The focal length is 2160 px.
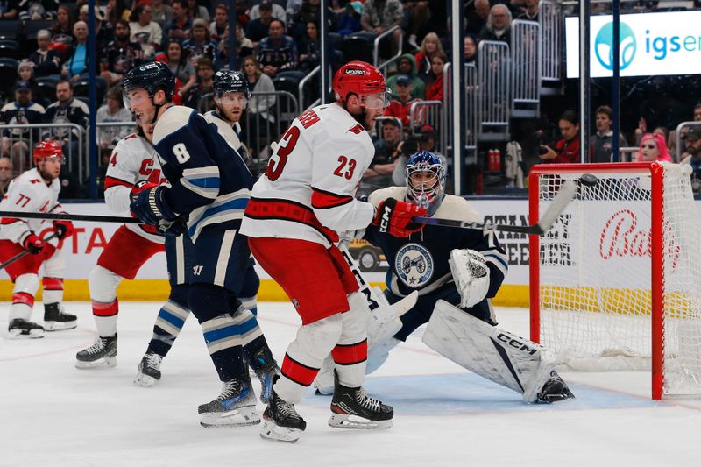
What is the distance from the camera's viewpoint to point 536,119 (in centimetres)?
1673

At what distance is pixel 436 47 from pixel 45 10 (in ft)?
20.5

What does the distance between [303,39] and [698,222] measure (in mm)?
11217

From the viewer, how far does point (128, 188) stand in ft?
28.6

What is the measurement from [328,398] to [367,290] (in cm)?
41

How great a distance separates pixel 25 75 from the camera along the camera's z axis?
62.0 feet

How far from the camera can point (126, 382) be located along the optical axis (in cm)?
850

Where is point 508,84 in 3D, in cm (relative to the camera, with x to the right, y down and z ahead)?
(121, -114, 1650)

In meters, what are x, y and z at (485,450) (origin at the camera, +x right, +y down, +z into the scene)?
(0.37, 0.60, 5.95)

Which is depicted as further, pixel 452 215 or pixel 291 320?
pixel 291 320

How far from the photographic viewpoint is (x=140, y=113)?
712 cm

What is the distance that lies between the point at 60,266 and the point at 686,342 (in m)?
4.85

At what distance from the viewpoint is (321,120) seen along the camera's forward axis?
20.0 feet

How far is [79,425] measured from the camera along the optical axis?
6789 millimetres

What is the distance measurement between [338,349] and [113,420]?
3.06ft

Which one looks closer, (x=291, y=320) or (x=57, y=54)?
(x=291, y=320)

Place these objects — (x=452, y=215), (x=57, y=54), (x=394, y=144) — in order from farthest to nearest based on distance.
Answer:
(x=57, y=54)
(x=394, y=144)
(x=452, y=215)

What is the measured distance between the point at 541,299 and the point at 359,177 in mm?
4240

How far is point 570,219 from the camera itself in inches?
461

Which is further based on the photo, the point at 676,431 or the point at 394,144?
the point at 394,144

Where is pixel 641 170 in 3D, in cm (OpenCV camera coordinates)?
(106, -23, 782)

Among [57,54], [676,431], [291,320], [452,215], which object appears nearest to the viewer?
[676,431]

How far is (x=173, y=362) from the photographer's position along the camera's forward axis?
9.49m
